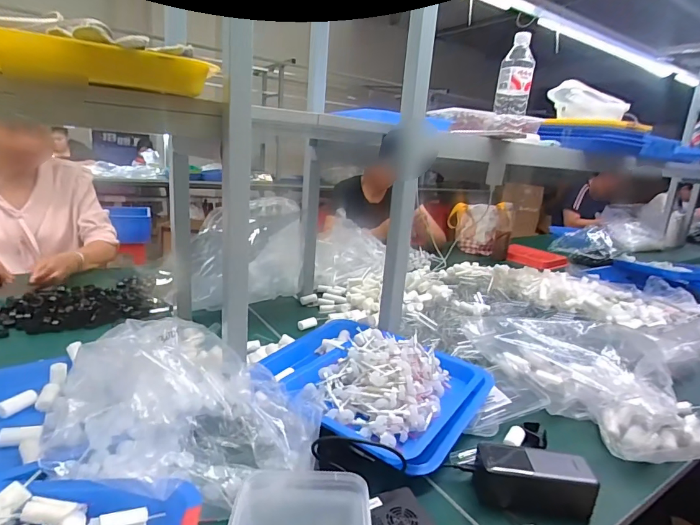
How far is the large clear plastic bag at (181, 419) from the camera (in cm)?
52.0
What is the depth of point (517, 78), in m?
0.88
